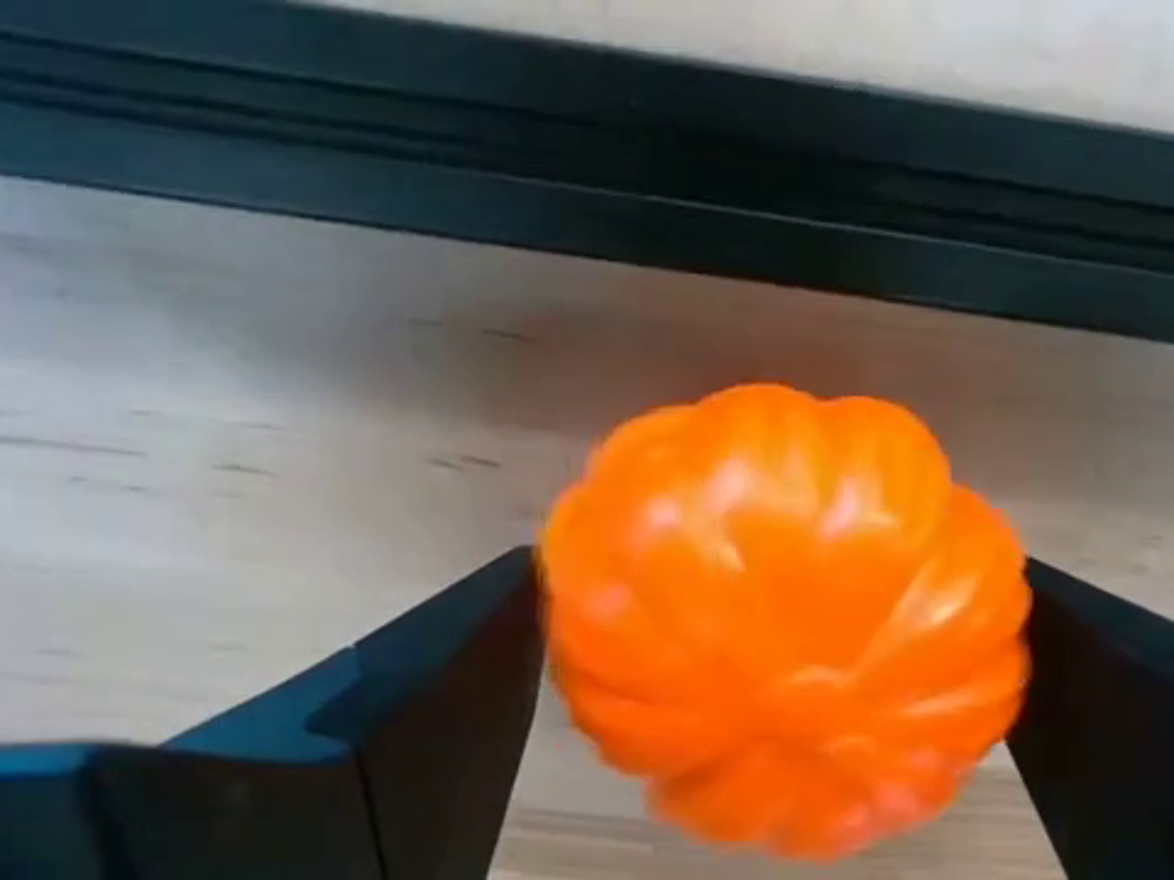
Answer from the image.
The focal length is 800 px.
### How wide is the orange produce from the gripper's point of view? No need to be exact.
Looks like 2in.

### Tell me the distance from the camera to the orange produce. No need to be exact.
Approximately 3in.

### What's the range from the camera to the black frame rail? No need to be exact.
Close to 4in.

